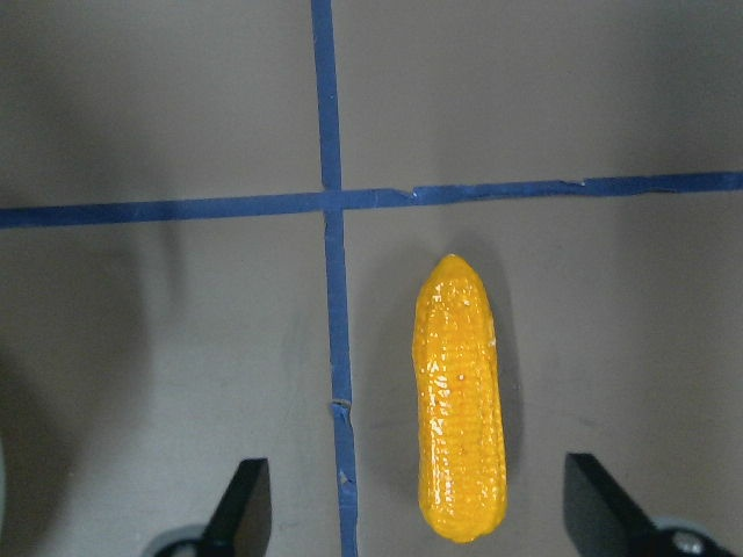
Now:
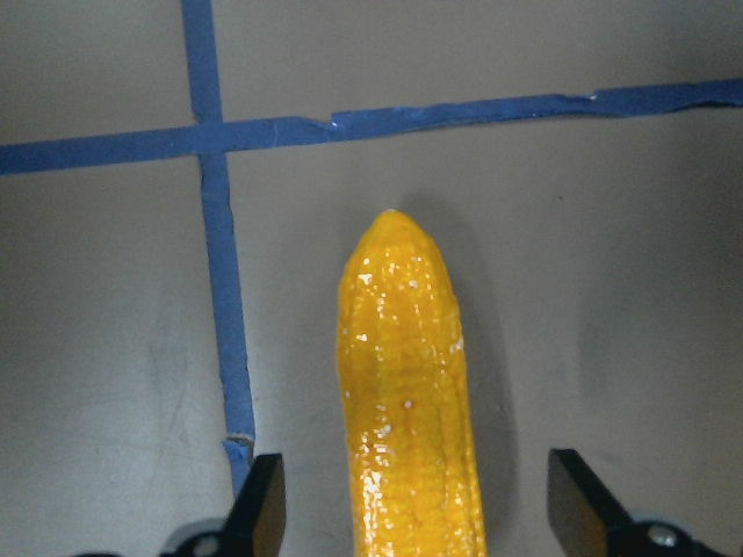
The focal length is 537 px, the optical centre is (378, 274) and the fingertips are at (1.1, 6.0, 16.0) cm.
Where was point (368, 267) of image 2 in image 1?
[438, 291]
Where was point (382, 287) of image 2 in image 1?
[447, 304]
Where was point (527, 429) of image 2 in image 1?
[534, 401]
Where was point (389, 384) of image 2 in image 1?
[450, 364]
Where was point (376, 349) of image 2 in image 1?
[443, 343]
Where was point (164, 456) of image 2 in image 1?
[289, 414]
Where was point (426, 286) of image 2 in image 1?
[475, 304]
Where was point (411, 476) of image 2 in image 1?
[461, 422]
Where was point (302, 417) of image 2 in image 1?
[383, 389]
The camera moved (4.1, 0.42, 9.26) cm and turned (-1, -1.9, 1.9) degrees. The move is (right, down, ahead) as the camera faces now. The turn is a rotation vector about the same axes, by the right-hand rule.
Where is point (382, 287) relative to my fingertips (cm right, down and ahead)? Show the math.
Match in image 1: (447, 304)
Lens distortion: small
With the camera's turn undone = (447, 304) rotated by (1, 1.9, -1.9) degrees = (466, 292)
Parallax in x = 466 - 382 = 84 px
Pixels from centre = 466 - 378 = 88 px
Depth = (focal length * move right - pixels from centre * move ahead) / parallax = (537 * 4.1 - 88 * 9.26) / 84 = (2201.7 - 814.88) / 84 = 1386.82 / 84 = 16.5 cm
Right of the camera = (x - centre x) * depth / focal length = (382 - 378) * 16.5 / 537 = 0.1 cm
Down from the camera = (y - centre y) * depth / focal length = (287 - 274) * 16.5 / 537 = 0.4 cm
From the fingertips = (right, down, depth) - fingertips = (0.1, 0.4, 16.5) - (1.1, 6.0, 16.0) = (-1.0, -5.6, 0.5) cm
If I closed now, would that point be between the fingertips? no
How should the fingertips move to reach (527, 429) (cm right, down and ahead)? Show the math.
Match in image 1: (534, 401)
Lens distortion: small
With the camera's turn undone = (534, 401) rotated by (1, 1.9, -1.9) degrees = (557, 387)
Parallax in y = 387 - 429 = -42 px
Pixels from centre = 387 - 274 = 113 px
Depth = (focal length * move down - pixels from centre * move ahead) / parallax = (537 * 0.42 - 113 * 9.26) / (-42) = (225.54 - 1046.38) / (-42) = -820.84 / (-42) = 19.5 cm
Right of the camera = (x - centre x) * depth / focal length = (527 - 378) * 19.5 / 537 = 5.4 cm
Down from the camera = (y - centre y) * depth / focal length = (429 - 274) * 19.5 / 537 = 5.6 cm
From the fingertips = (right, down, depth) - fingertips = (5.4, 5.6, 19.5) - (1.1, 6.0, 16.0) = (4.3, -0.4, 3.5) cm
If I closed now, would that point be between the fingertips? no
